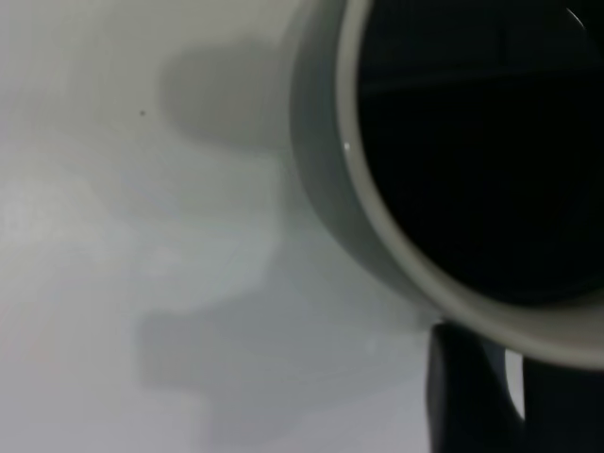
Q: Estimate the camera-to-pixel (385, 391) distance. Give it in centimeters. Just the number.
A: 18.8
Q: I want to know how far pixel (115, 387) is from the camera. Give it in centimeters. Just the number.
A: 18.6
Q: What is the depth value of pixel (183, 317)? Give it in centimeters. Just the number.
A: 18.4
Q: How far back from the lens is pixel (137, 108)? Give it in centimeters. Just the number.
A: 17.7
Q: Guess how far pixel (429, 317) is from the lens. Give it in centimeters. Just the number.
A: 18.7
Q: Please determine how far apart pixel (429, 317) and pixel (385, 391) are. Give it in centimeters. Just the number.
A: 2.8
